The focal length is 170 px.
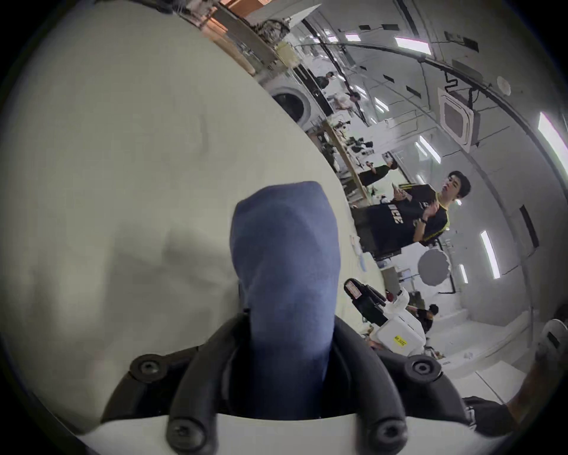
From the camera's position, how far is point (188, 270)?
17.1 centimetres

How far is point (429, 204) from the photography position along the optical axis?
35.53 inches

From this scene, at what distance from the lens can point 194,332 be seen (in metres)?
0.149

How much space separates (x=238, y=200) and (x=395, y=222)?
1.131 meters

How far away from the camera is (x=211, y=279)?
194 mm

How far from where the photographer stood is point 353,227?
1.143m

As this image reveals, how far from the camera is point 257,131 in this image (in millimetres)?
437

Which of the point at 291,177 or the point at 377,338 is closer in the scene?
the point at 377,338

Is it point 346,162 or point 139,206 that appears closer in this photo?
point 139,206

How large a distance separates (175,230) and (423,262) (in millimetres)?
3943

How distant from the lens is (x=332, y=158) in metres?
4.166

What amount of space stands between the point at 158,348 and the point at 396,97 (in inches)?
354.05

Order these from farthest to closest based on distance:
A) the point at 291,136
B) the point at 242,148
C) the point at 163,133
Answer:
the point at 291,136 → the point at 242,148 → the point at 163,133

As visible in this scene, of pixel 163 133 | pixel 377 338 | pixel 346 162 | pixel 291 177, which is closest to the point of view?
pixel 163 133

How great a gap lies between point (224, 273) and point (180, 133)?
0.742 ft

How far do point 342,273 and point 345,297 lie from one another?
0.093 meters

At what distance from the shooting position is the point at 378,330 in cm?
26.1

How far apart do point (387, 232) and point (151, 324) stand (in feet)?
4.182

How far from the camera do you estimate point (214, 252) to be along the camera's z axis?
211mm

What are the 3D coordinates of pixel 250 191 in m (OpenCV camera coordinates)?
(-0.065, -0.070, 0.319)

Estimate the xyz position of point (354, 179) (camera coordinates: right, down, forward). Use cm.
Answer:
(95.2, -65.7, 209.9)

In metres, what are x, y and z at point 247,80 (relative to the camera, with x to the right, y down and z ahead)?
(-0.166, -0.657, 0.553)
